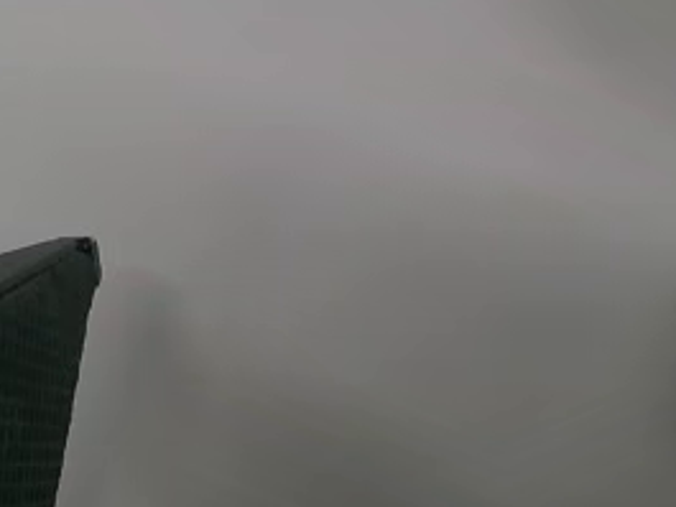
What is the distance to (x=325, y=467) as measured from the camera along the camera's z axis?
0.324 feet

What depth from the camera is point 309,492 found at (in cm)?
9.7

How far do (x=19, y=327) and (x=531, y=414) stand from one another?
50mm

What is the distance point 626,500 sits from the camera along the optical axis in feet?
0.311

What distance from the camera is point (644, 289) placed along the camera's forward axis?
10.7cm

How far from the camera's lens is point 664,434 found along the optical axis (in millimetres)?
98

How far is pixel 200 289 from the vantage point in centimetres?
11.6

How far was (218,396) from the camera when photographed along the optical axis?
10.5 centimetres

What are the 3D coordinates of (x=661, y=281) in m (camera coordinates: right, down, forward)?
(0.034, 0.003, 0.107)

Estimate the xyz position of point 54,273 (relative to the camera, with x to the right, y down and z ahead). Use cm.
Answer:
(-2.5, 0.2, 9.0)

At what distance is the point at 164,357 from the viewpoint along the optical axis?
0.361 feet

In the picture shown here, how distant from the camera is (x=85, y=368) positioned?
0.111 metres

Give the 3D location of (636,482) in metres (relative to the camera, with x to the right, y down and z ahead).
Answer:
(0.028, 0.021, 0.096)
